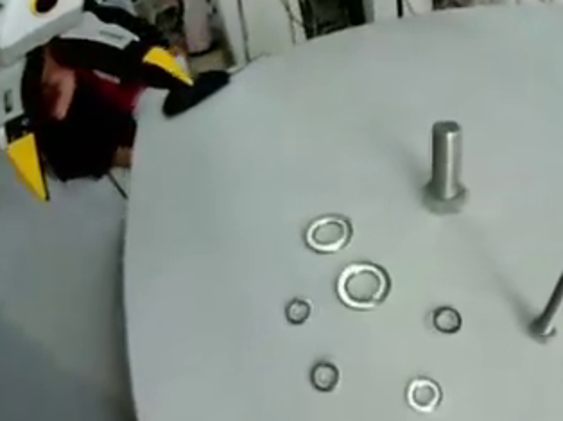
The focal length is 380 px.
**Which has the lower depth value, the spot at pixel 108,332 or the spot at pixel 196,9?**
the spot at pixel 108,332

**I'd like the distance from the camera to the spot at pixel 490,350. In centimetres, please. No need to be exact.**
roughly 17 centimeters

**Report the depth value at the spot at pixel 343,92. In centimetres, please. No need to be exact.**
roughly 43 centimeters

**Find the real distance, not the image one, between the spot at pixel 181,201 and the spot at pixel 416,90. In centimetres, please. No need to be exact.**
roughly 27 centimeters

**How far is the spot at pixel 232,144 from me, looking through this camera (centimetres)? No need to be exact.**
roughly 41 centimeters

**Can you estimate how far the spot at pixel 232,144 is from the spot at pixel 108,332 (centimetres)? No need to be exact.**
roughly 23 centimeters

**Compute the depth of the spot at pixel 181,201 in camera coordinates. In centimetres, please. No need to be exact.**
roughly 37 centimeters

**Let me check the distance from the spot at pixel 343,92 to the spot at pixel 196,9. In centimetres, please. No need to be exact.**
roughly 354 centimeters

